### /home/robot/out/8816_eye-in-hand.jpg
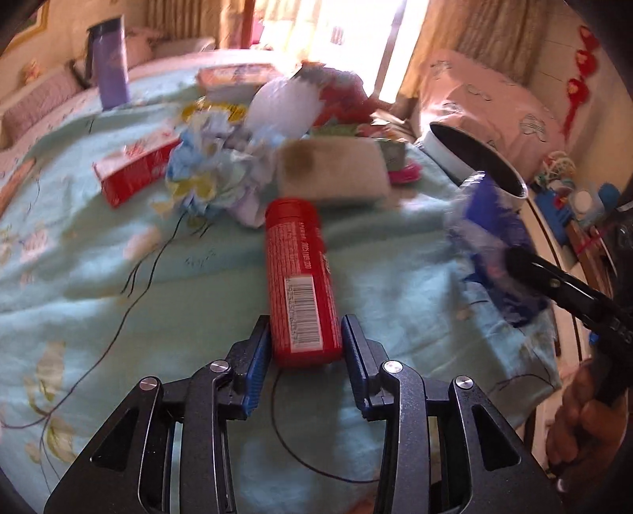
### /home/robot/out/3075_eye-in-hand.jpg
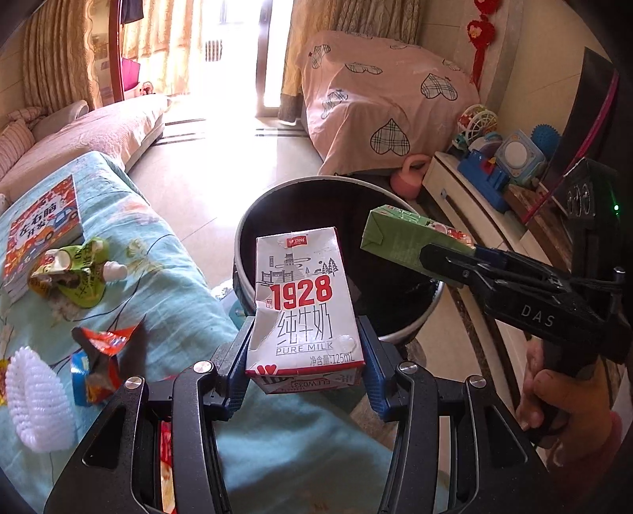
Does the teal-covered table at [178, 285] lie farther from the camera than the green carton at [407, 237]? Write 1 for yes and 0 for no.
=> 1
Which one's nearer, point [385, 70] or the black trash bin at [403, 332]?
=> the black trash bin at [403, 332]
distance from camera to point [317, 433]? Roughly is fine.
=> approx. 13 cm
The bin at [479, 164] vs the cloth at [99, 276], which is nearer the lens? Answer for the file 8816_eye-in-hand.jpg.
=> the cloth
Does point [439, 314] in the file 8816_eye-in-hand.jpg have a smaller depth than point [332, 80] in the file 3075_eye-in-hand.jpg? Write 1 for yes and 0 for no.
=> 1
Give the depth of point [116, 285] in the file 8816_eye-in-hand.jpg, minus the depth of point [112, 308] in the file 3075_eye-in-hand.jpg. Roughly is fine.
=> -5 cm
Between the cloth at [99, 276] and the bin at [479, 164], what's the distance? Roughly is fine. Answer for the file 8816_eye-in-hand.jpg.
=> approx. 57 cm
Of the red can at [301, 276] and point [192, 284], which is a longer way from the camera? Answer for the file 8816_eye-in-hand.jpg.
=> point [192, 284]
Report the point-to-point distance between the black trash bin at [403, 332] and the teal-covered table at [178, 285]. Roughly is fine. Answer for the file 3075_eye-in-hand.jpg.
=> approx. 19 cm
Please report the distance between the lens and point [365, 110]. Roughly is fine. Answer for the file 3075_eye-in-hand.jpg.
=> approx. 89 cm
